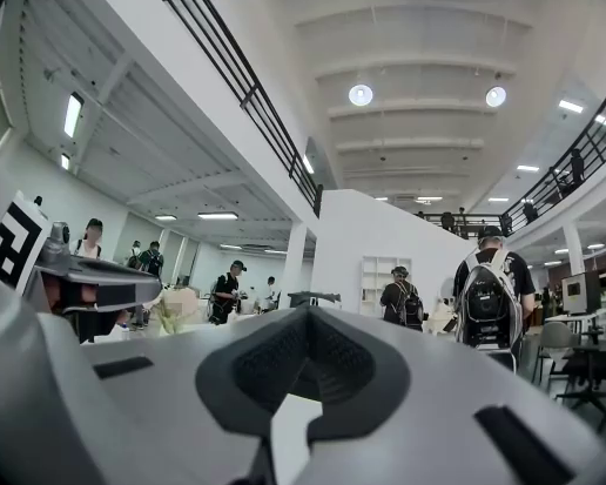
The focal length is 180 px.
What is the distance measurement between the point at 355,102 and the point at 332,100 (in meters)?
1.791

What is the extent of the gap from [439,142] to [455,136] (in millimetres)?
716

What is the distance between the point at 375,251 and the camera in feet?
12.345

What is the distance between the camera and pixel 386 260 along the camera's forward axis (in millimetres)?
3618

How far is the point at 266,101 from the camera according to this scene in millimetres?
2322

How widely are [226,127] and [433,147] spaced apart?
7.169 metres

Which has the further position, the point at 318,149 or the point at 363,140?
the point at 363,140

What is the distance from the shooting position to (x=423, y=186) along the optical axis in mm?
7269

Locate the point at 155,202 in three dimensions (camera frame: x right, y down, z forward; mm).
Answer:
(-4441, -1074, 4367)

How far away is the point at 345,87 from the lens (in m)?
4.011

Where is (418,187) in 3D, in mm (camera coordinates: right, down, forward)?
(5673, -2587, 7420)

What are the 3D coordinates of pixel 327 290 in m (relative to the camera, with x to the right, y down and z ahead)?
(0.531, 1.082, 3.917)

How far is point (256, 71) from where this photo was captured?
209.3 centimetres

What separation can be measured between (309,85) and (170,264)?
26.963ft

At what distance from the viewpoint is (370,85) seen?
3.763 metres

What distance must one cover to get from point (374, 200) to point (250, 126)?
3362 millimetres

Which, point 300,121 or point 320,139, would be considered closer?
point 300,121

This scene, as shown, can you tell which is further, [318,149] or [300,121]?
[318,149]

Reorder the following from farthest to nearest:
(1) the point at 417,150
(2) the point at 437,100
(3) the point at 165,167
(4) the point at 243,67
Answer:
(1) the point at 417,150
(2) the point at 437,100
(3) the point at 165,167
(4) the point at 243,67

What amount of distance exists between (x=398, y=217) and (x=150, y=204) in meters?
7.204

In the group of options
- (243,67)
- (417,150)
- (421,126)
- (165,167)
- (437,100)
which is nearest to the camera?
(243,67)

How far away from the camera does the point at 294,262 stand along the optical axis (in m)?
3.477

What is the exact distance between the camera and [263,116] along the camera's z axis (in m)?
2.402
